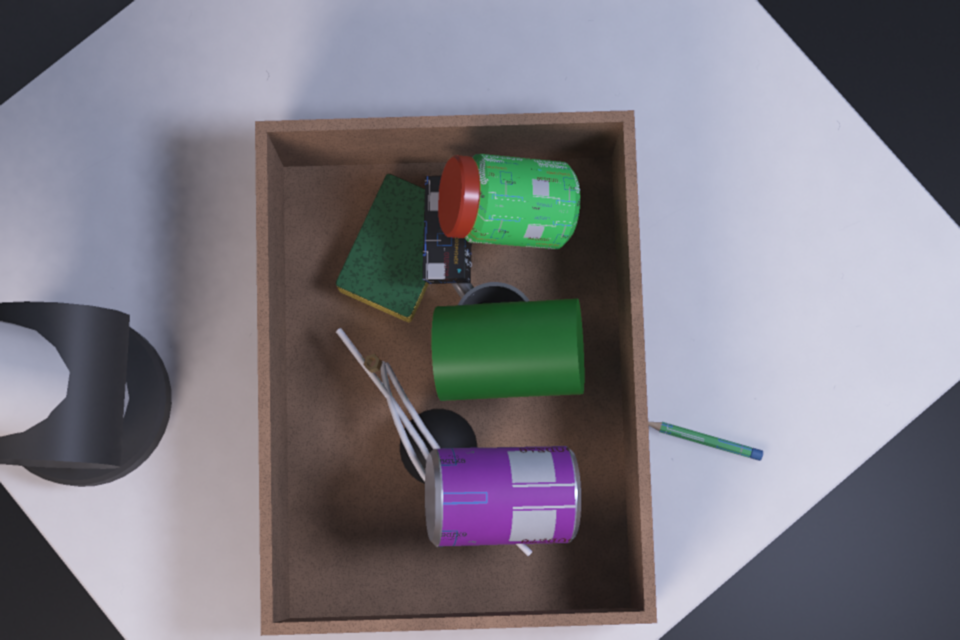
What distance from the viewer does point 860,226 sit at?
1436 millimetres

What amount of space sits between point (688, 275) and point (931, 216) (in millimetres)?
215

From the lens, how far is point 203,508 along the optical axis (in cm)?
140.0

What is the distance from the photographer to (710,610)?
2118 millimetres

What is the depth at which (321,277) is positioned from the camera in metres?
1.43

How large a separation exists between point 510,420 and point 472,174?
237mm

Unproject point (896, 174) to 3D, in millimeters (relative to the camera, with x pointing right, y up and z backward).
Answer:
(358, 125, -1443)

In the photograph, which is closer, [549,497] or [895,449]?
[549,497]

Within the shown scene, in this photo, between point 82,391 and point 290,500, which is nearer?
point 82,391

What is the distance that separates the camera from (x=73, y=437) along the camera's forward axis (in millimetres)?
1252

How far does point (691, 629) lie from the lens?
2115mm

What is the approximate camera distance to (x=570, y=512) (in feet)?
4.12

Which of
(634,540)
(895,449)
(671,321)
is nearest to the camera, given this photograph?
(634,540)

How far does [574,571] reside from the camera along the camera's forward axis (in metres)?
1.39

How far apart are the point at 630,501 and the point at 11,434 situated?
488mm

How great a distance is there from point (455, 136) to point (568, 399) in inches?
9.50

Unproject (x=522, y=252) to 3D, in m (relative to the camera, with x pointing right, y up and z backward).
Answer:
(0.036, 0.057, -1.429)
